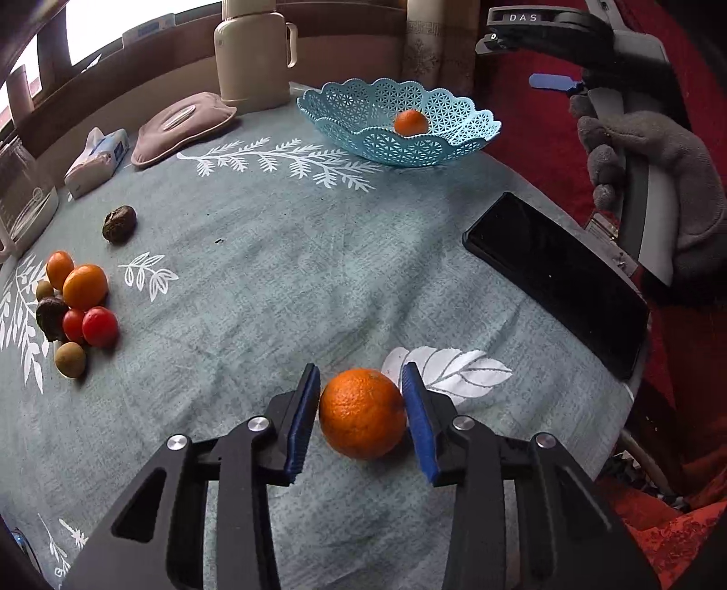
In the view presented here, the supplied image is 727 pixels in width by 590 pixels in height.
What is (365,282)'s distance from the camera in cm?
16.7

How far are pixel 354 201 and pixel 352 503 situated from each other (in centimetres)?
20.5

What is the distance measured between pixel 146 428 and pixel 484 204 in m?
0.293

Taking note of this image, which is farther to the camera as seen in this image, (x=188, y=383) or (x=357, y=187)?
(x=357, y=187)

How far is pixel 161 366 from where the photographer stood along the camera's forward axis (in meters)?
0.129

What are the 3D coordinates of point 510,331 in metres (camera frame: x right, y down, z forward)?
(0.090, 0.019, 0.149)

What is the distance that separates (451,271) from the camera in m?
0.173

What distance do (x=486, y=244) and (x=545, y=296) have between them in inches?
2.14

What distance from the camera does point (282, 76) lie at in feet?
1.123

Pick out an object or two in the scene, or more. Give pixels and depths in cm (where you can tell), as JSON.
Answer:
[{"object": "dark wrinkled fruit", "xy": [119, 223]}, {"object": "black phone", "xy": [559, 281], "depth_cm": 15.8}, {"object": "cream thermos", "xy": [251, 54]}, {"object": "large orange", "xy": [362, 420], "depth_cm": 9.6}, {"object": "light blue lattice basket", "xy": [448, 145], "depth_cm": 19.0}, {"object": "tissue pack", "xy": [95, 159]}]

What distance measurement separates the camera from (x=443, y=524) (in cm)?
9.1

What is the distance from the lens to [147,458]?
98 millimetres

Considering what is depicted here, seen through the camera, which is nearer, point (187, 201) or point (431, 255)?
point (431, 255)

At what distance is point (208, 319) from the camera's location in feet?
0.494

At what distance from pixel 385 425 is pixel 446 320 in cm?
7.7

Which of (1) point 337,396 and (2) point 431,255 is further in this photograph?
(2) point 431,255

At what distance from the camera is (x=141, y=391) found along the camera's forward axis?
119mm

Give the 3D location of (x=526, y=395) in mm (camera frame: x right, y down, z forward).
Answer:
(90, 52, 126)
